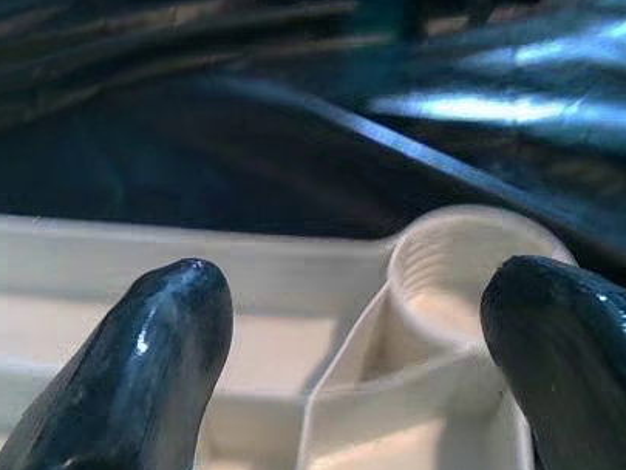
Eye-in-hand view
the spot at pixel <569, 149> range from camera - 260 millimeters
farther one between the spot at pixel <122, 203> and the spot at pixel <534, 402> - the spot at pixel <122, 203>
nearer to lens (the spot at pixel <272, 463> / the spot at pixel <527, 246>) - the spot at pixel <272, 463>
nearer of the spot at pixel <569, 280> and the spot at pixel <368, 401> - the spot at pixel <569, 280>
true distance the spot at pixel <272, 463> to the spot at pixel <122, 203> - 118 millimeters
